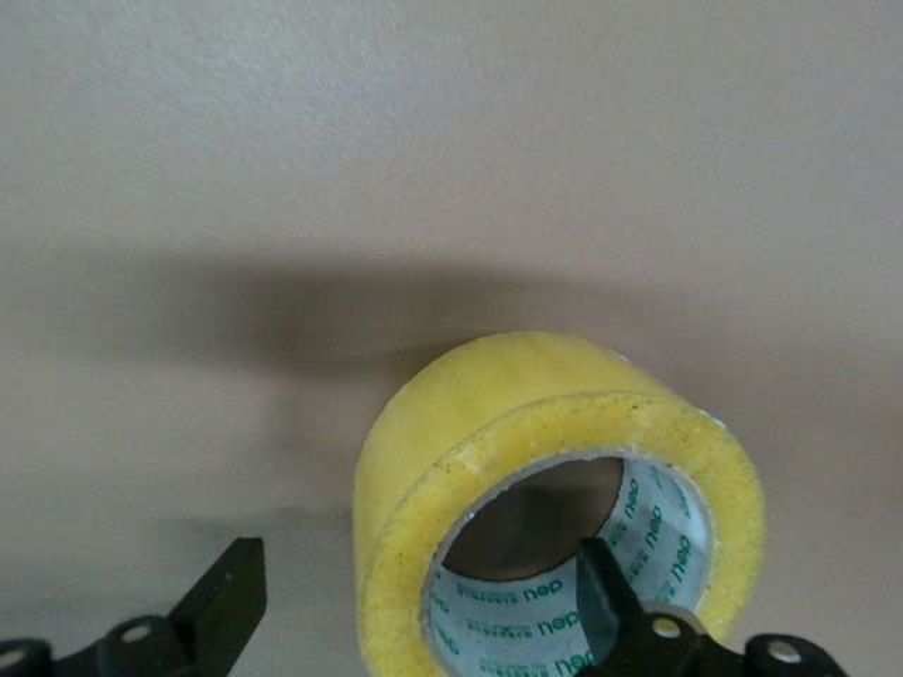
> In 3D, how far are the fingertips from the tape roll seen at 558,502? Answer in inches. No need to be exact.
2
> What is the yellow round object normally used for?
Sealing boxes and packages
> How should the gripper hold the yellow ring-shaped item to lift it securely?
Pinch its wall firmly, one finger inside
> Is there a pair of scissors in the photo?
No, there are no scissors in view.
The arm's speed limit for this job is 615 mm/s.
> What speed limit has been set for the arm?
615 mm/s
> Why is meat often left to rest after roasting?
Resting lets the meat hold on to more of its juices when it is cut.
